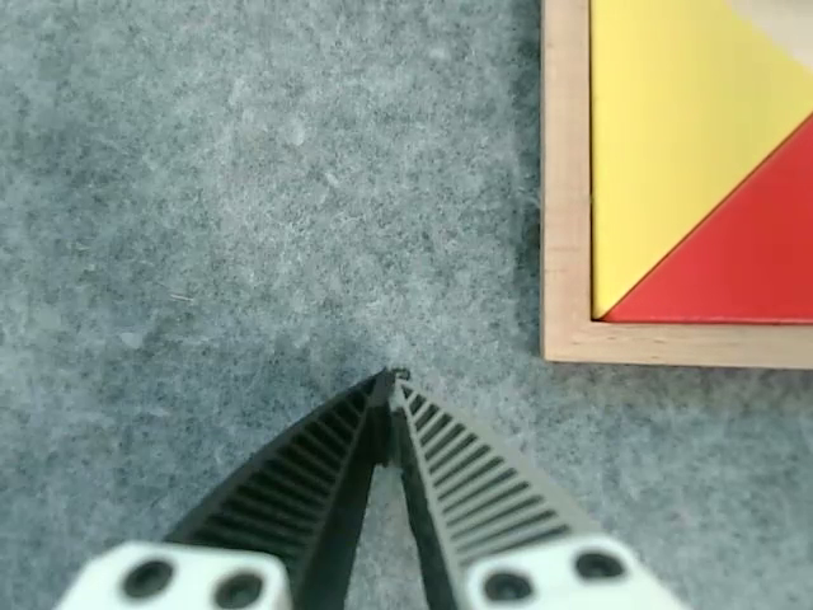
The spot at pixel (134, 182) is 0 mm above the table.
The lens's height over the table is 137 mm.
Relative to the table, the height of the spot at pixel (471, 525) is 52 mm.
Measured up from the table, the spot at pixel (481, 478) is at 43 mm.
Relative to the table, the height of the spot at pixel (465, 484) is 45 mm.
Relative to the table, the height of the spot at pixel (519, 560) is 62 mm.
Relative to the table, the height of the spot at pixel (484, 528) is 53 mm.
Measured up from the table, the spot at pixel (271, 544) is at 56 mm.
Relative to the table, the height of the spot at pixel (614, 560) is 60 mm.
